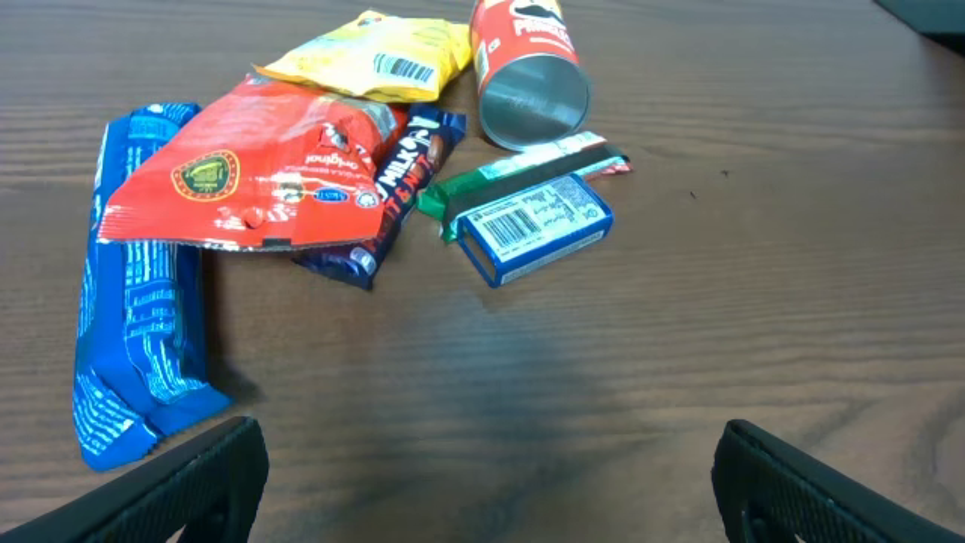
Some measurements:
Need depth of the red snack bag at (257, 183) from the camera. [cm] The depth is 21.5 cm.
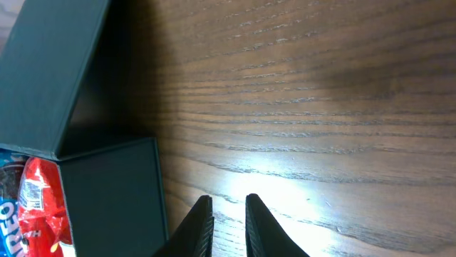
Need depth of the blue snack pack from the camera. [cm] The depth is 23.3 cm.
